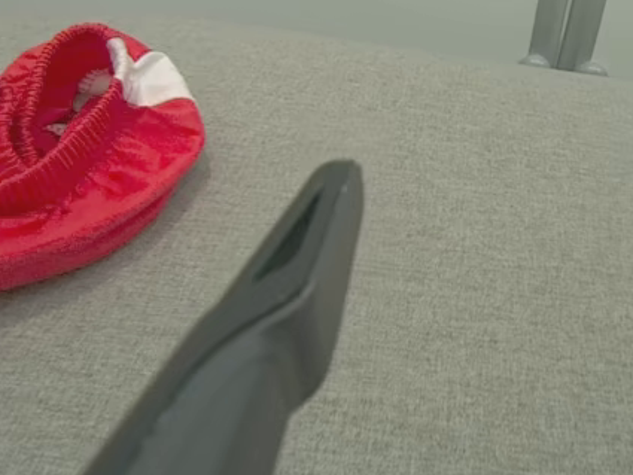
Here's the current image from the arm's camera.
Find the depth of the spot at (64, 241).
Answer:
278 millimeters
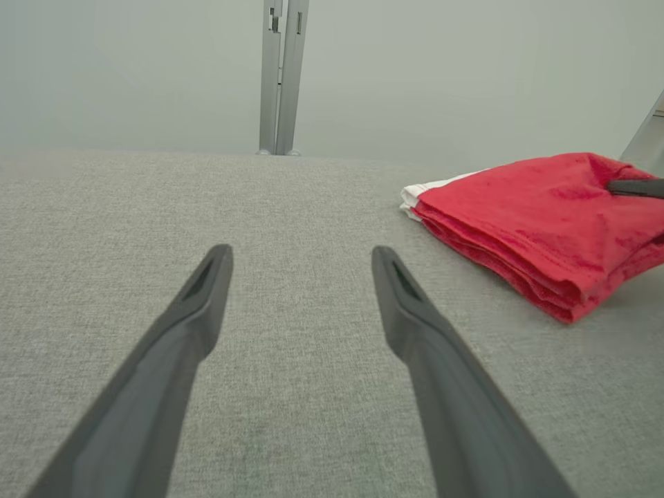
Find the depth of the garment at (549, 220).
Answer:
259 millimeters
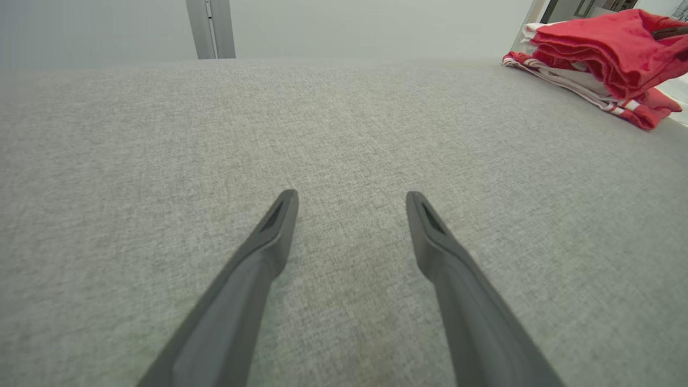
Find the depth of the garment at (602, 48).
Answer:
280 millimeters
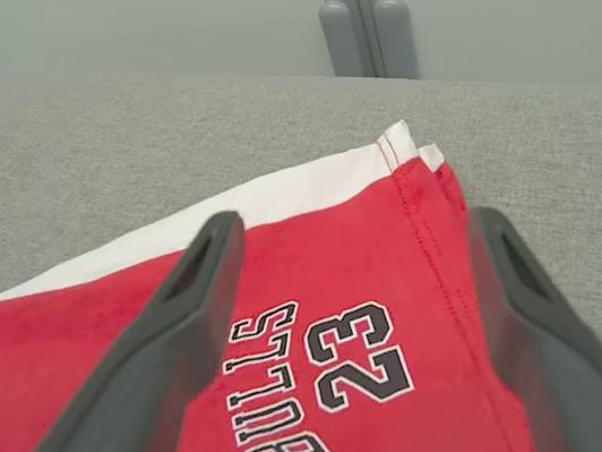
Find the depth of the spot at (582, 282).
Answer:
210 millimeters
